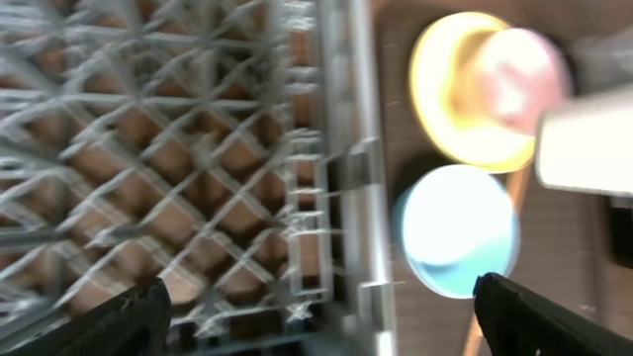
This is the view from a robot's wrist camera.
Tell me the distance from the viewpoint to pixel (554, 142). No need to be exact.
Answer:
220mm
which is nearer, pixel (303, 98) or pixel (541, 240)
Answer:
Pixel (303, 98)
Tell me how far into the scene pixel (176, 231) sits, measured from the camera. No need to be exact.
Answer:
261mm
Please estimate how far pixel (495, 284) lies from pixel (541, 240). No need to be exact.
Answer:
372mm
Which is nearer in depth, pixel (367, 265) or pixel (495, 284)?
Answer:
Pixel (495, 284)
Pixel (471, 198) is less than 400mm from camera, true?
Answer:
Yes
